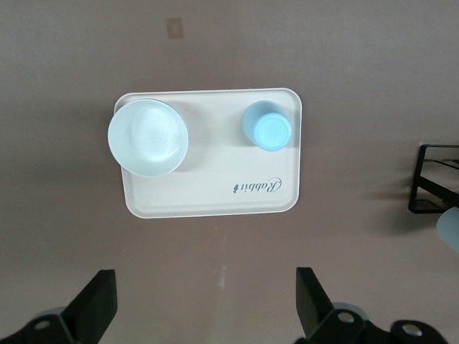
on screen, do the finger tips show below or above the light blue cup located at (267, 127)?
Below
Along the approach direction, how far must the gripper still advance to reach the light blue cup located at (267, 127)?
25.2 centimeters
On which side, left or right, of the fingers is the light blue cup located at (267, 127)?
Right
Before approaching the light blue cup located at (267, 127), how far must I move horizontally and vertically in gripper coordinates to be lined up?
Right: 6.4 centimeters, up: 8.2 centimeters
